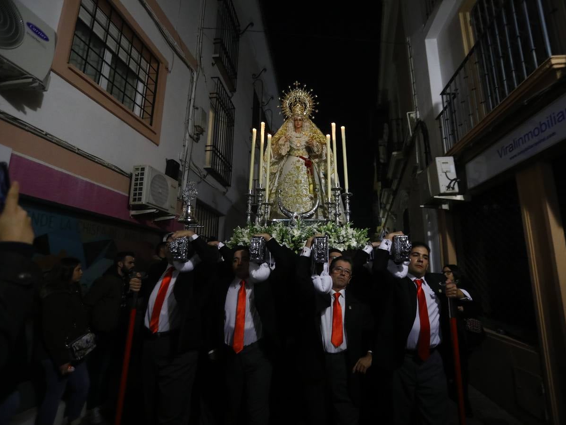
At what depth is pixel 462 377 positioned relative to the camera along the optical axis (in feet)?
9.23

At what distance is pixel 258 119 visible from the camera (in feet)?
38.3

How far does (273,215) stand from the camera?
170 inches

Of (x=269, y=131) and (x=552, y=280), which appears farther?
(x=269, y=131)

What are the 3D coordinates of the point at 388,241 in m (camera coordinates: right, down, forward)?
(0.84, 0.23, 2.38)

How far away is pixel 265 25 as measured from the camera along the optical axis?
11.0 metres

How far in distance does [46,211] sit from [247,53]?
9.36 m

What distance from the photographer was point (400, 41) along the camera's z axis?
25.3ft

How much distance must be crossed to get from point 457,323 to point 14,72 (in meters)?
4.46

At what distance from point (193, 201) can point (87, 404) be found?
235cm

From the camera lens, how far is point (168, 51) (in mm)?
5348

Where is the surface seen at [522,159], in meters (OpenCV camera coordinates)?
(2.36, -0.52, 2.90)

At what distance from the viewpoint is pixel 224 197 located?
7.64 metres

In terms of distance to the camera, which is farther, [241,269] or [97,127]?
[97,127]

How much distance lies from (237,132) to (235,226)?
2.87 meters

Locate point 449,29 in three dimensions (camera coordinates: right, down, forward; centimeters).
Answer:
(279, -306, 498)

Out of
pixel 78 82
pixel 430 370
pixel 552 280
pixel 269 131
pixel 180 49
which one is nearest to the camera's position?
pixel 430 370

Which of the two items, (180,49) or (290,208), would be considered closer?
(290,208)

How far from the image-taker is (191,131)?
5.92 meters

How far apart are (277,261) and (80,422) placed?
8.30 ft

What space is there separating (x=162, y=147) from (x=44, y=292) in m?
2.98

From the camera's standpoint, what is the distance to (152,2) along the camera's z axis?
4843 mm

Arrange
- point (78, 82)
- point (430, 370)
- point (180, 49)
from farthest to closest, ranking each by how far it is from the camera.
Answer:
1. point (180, 49)
2. point (78, 82)
3. point (430, 370)
